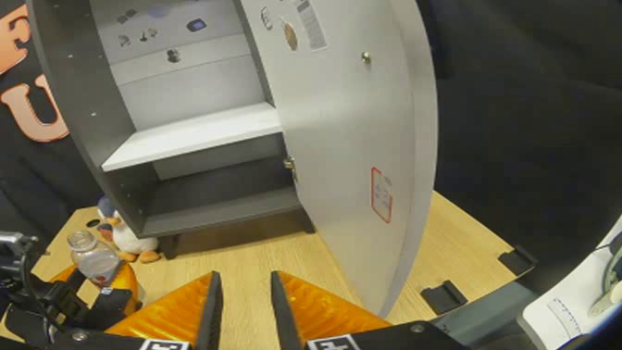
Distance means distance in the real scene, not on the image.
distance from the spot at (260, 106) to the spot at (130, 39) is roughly 436 mm
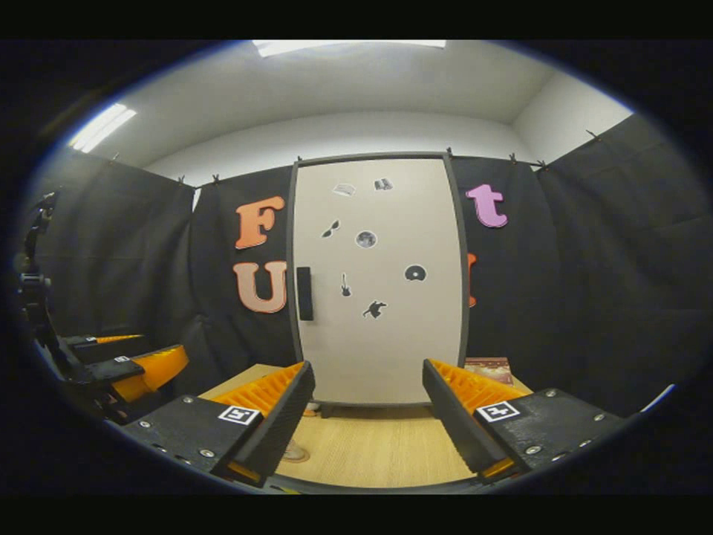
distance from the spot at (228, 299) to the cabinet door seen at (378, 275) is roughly 976 mm
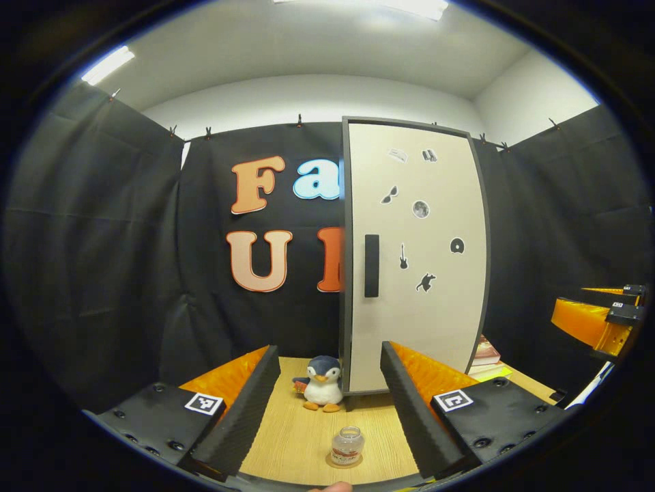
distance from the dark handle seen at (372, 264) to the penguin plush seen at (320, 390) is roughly 463 mm
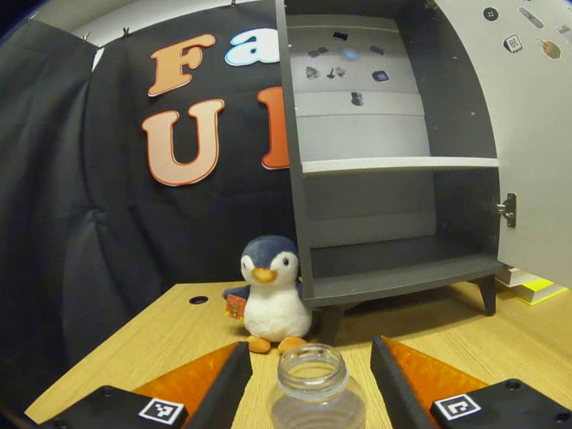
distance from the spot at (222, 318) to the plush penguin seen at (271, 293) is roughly 229 mm
